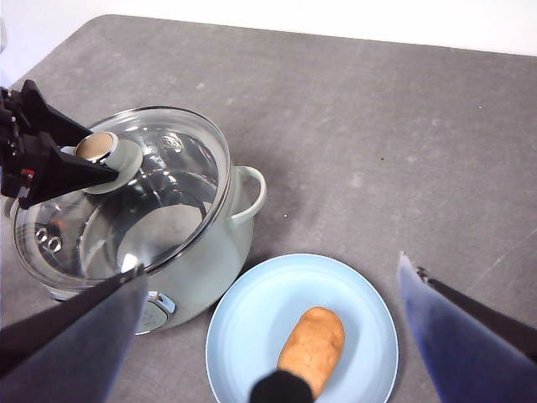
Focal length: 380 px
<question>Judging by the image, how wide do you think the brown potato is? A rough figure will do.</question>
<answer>5 centimeters</answer>
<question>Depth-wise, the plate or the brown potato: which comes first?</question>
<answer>the brown potato</answer>
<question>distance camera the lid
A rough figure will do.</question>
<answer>46 centimeters</answer>
